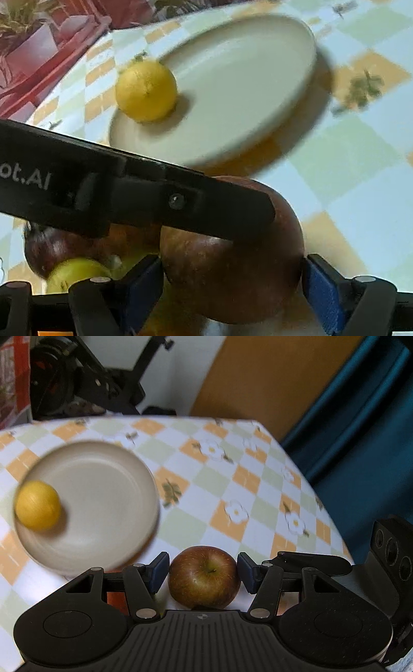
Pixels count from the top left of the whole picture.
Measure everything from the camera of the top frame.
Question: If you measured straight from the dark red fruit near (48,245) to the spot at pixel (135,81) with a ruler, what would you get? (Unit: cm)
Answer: ~15.4cm

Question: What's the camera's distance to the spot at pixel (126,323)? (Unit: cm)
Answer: ~9.7cm

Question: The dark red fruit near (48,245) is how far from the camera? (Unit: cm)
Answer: ~23.6cm

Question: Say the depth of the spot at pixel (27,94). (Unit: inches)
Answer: ~36.3in

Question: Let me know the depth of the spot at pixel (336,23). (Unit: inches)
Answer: ~12.7in

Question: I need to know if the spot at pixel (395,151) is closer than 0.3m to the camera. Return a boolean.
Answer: True

